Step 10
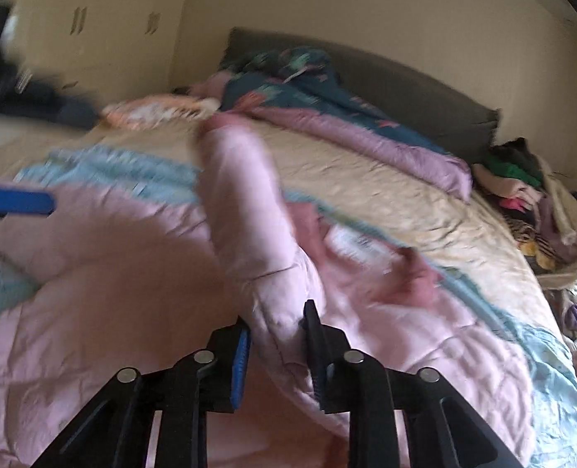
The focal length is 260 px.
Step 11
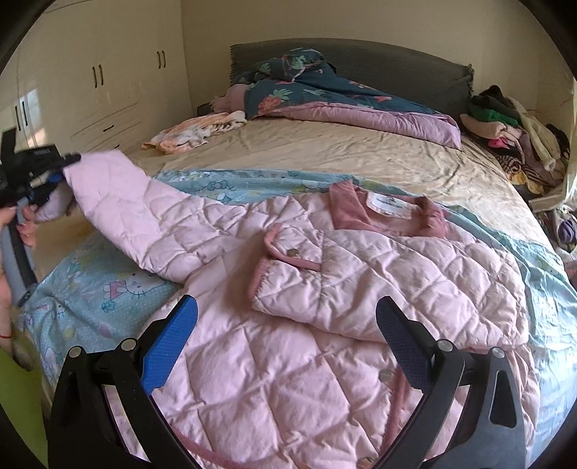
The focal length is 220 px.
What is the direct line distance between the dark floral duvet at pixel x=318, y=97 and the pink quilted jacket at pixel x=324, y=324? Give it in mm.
1128 mm

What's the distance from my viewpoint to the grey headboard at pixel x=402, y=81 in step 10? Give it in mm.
1410 mm

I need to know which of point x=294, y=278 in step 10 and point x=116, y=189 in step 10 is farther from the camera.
point x=116, y=189 in step 10

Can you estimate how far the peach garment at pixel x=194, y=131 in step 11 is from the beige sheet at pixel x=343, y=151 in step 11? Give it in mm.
679 mm

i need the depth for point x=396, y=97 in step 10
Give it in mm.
1451 mm

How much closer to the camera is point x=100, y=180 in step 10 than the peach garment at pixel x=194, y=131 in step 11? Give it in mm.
533 mm

